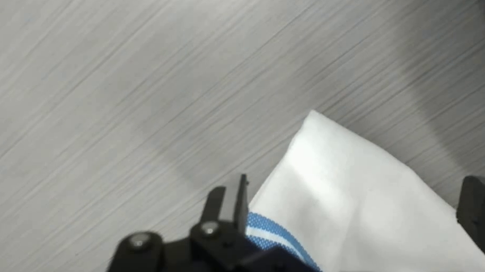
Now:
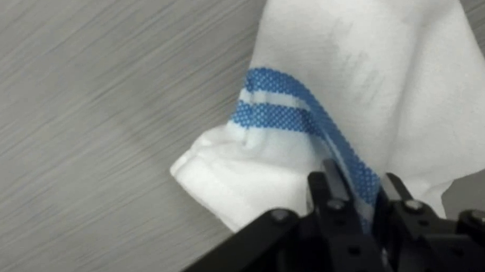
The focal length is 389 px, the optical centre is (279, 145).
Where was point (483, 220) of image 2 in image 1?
on the gripper
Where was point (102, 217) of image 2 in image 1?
out of view
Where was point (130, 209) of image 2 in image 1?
out of view
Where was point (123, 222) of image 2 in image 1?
out of view
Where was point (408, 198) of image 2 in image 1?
on the gripper
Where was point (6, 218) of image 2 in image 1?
out of view
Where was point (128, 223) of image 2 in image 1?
out of view
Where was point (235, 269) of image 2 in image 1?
on the gripper
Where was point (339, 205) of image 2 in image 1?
on the gripper
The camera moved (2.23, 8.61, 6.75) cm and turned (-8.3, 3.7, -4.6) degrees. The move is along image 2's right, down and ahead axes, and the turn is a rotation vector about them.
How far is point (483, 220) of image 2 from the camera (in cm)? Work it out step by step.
In image 1: it moves with the camera, so can't triangulate
Depth ~ 12.0 cm
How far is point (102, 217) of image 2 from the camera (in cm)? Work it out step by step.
In image 1: out of view, so can't triangulate
Depth ~ 26.4 cm
